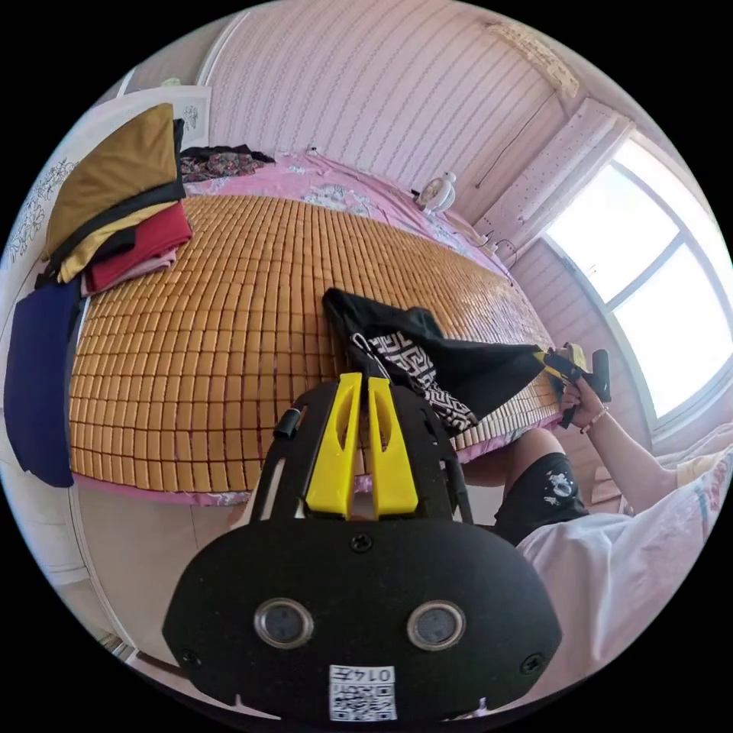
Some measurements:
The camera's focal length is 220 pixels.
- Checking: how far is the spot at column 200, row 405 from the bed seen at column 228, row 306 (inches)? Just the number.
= 8.2
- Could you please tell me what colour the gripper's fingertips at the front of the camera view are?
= Bright yellow
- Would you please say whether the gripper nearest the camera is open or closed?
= The gripper looks closed or nearly closed, with its tips together.
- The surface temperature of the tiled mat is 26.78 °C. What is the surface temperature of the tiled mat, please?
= 26.78 °C
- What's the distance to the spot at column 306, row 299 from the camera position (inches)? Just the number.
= 18.4
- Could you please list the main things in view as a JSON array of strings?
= ["tiled mat", "bed", "stack of folded clothes", "dark blue folded fabric", "black garment with patterned fabric", "small white fan", "window", "curtain", "person", "gripper in foreground", "second hand-held gripper"]
